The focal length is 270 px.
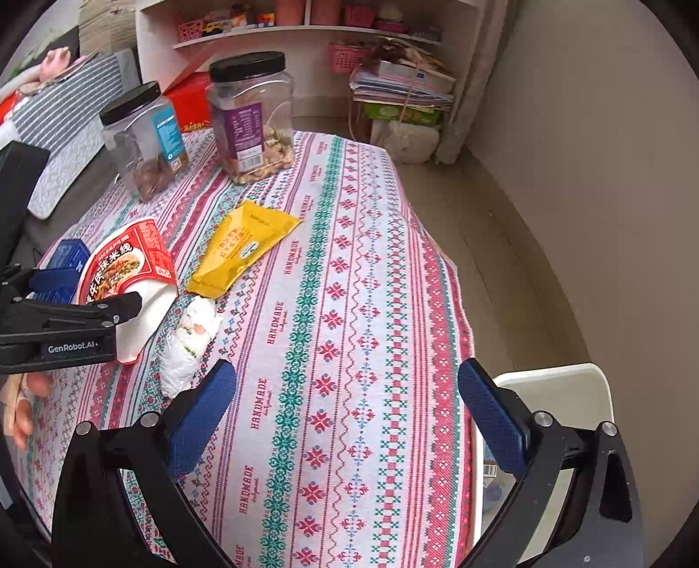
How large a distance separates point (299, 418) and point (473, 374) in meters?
0.143

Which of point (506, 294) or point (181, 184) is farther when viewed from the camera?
point (506, 294)

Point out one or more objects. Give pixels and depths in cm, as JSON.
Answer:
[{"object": "striped tablecloth", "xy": [348, 306], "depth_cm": 24.3}]

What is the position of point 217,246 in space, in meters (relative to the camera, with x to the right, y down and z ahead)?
(-0.134, -0.039, 0.255)

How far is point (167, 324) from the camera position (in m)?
0.214

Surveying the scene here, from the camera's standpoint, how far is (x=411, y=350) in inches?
8.87

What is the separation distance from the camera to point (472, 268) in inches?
25.31

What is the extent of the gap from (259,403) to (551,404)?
38.1 cm

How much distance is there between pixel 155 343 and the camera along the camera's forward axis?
0.201m

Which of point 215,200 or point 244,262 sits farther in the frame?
point 215,200

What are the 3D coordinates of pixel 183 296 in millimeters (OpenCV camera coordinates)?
(-163, 12, 233)

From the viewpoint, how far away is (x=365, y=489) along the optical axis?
0.159 metres

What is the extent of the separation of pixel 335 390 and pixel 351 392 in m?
0.013

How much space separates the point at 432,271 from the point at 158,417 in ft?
0.878

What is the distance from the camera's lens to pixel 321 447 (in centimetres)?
17.4

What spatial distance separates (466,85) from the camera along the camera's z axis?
624 mm

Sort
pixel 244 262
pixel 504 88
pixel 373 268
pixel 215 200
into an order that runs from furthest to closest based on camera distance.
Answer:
pixel 504 88 → pixel 215 200 → pixel 373 268 → pixel 244 262

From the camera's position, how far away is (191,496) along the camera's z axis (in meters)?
0.135
